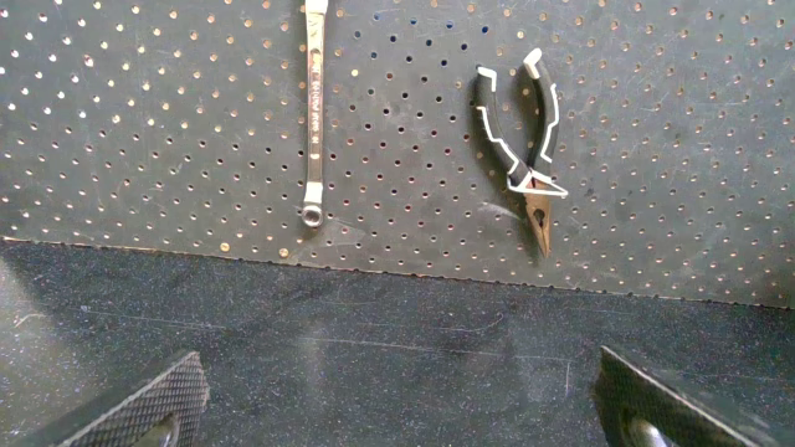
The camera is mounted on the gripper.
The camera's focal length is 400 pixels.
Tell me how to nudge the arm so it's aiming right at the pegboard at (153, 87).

190 mm to the left, 33 mm up

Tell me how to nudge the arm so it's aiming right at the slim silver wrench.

68 mm to the left, 31 mm up

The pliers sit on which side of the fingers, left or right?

Right

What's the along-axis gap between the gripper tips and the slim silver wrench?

230 mm

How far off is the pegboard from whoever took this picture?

297 mm

